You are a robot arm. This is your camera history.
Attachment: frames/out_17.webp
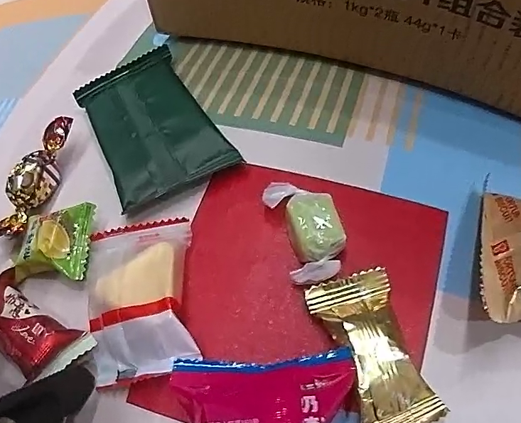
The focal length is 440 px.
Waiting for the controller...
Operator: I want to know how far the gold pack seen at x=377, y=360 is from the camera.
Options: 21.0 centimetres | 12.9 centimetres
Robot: 12.9 centimetres
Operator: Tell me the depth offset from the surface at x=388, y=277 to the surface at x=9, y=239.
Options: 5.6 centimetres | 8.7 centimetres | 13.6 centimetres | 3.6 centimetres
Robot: 3.6 centimetres
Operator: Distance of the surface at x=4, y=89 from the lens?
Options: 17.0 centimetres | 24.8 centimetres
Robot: 24.8 centimetres
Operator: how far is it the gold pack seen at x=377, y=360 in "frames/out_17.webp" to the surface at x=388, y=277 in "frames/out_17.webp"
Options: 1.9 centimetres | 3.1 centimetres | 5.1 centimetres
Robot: 3.1 centimetres
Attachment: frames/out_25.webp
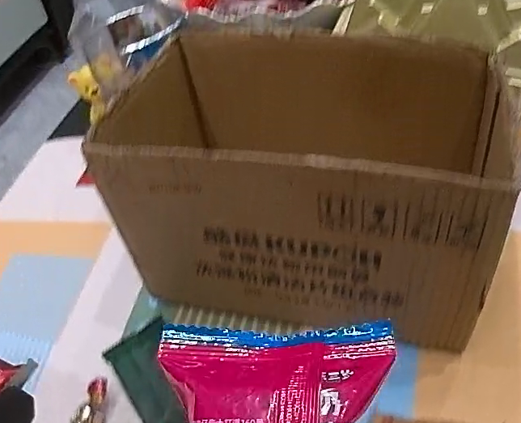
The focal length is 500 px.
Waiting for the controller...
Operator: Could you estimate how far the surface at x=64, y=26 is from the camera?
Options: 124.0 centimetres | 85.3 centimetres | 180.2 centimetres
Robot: 180.2 centimetres
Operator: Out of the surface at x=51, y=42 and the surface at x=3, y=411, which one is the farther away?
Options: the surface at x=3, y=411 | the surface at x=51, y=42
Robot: the surface at x=51, y=42
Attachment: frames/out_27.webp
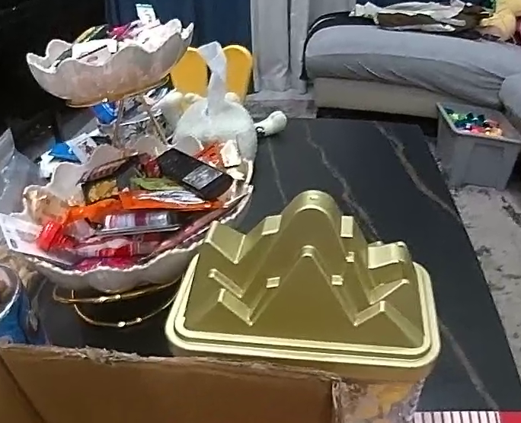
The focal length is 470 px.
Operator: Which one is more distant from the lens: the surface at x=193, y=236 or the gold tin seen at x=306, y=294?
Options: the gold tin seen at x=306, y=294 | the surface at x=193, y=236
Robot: the surface at x=193, y=236
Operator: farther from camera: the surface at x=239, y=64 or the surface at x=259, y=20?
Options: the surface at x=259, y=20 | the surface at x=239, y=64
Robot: the surface at x=259, y=20
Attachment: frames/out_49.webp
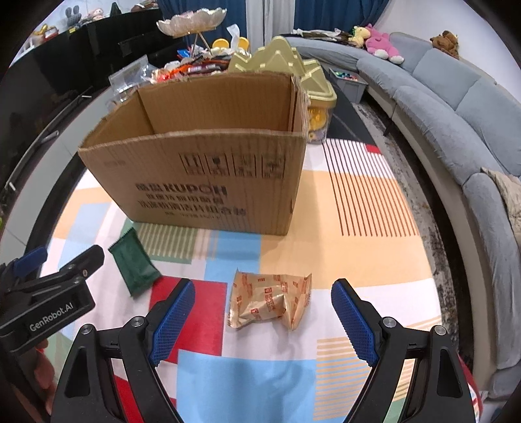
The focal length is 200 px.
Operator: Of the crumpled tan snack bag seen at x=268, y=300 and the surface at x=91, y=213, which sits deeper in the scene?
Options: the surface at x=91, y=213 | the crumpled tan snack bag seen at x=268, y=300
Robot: the surface at x=91, y=213
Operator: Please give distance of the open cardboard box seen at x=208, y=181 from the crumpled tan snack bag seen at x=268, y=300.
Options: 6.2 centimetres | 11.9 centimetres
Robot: 11.9 centimetres
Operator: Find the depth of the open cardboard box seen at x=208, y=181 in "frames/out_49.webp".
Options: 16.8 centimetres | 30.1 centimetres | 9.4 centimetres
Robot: 16.8 centimetres
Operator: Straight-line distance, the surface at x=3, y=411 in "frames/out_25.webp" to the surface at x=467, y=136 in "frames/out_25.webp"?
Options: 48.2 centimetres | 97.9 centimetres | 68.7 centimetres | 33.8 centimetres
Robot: 33.8 centimetres
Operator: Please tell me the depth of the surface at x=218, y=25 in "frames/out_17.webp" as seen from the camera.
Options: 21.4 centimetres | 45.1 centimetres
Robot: 21.4 centimetres
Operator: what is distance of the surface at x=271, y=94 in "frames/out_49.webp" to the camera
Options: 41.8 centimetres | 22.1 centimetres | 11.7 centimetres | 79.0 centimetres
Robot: 22.1 centimetres
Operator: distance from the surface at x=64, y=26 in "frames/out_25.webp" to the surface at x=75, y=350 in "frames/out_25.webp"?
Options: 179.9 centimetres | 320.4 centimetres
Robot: 179.9 centimetres
